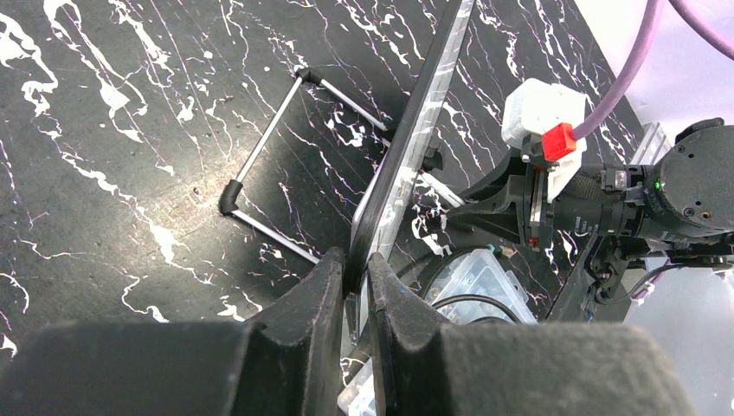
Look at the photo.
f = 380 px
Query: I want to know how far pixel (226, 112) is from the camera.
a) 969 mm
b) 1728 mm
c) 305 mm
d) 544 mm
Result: c
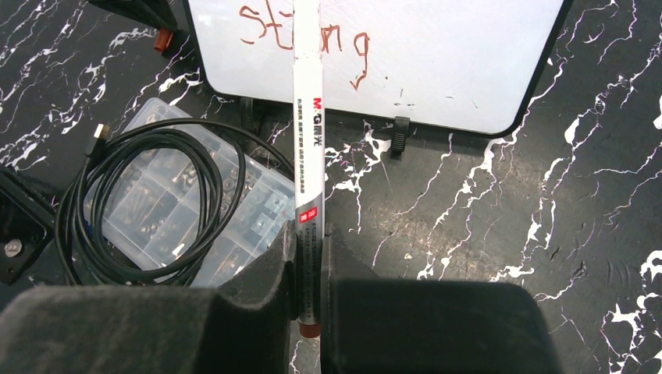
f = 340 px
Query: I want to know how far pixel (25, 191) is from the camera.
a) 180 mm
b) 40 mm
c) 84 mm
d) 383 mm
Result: d
